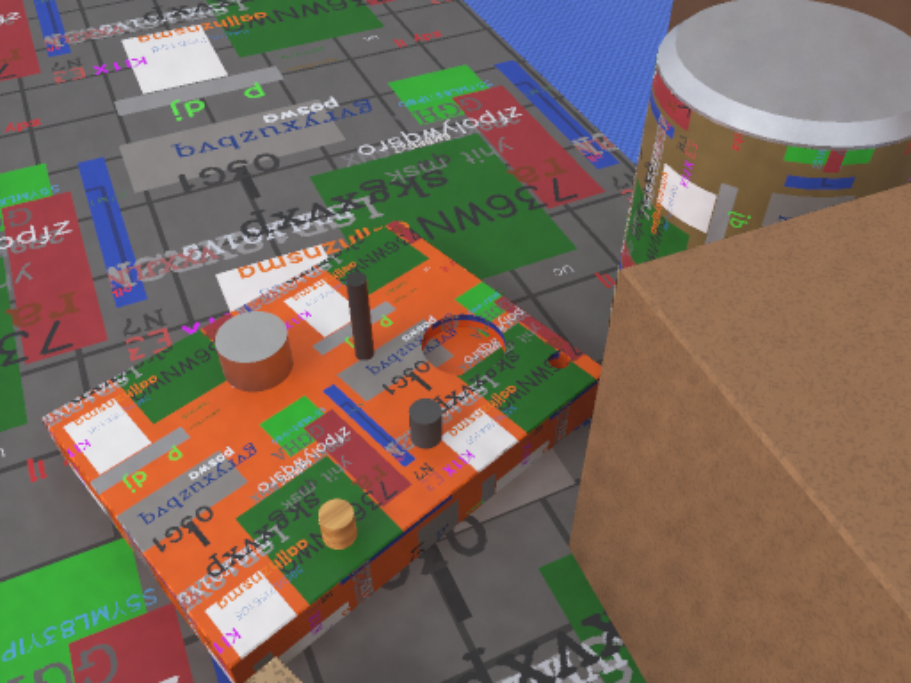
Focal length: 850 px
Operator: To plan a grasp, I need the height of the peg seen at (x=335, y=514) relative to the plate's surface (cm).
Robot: 1 cm
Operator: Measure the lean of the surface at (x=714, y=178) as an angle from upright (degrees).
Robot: 0°
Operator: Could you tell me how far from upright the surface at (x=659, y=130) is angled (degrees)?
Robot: 0°
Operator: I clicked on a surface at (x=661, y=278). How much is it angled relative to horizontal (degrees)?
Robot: 0°
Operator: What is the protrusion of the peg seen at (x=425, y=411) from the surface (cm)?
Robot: 1 cm
